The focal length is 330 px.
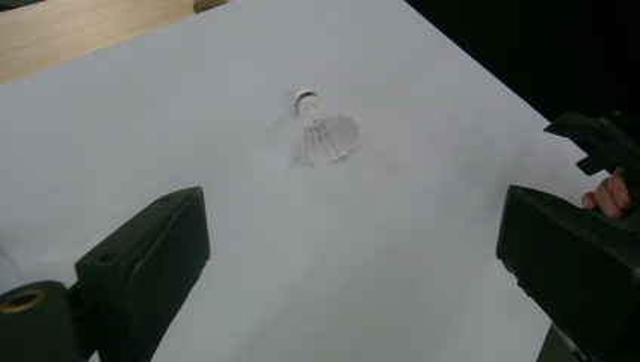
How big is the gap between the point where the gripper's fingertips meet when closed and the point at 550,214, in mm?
58

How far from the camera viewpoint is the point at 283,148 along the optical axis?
326 millimetres

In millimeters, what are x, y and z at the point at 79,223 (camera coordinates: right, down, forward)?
(-183, 32, 247)

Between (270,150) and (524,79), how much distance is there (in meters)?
0.461

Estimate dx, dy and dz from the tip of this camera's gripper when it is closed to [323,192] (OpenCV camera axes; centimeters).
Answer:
(-0.6, 0.3, 20.4)

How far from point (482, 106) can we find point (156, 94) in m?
0.394

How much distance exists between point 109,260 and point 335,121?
28.7 centimetres

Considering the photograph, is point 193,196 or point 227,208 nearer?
point 193,196

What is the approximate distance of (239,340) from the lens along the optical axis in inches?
9.61

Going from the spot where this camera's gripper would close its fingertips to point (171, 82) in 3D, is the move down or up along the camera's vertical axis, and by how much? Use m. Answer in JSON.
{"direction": "up", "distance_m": 0.105}

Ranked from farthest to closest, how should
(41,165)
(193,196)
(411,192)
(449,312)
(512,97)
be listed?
(512,97) > (411,192) > (449,312) > (41,165) > (193,196)

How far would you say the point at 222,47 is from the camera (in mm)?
359

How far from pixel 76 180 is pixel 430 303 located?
0.319 meters

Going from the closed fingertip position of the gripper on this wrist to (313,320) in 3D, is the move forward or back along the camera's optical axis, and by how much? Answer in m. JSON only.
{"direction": "forward", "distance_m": 0.151}

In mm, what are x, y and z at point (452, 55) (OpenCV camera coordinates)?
(189, -182, 468)

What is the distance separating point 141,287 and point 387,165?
0.312 meters

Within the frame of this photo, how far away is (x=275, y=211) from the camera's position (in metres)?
0.296

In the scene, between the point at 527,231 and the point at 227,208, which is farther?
the point at 227,208

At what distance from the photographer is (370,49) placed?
0.426 metres

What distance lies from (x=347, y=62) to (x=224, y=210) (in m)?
0.240

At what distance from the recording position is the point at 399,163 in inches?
14.14

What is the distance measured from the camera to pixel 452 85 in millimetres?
439

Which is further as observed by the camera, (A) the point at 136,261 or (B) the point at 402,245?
(B) the point at 402,245

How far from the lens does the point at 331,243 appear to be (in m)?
0.297

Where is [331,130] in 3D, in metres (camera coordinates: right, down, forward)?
(0.011, -0.053, 0.339)

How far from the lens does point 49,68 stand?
0.291 metres

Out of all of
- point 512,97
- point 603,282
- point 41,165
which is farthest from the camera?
point 512,97
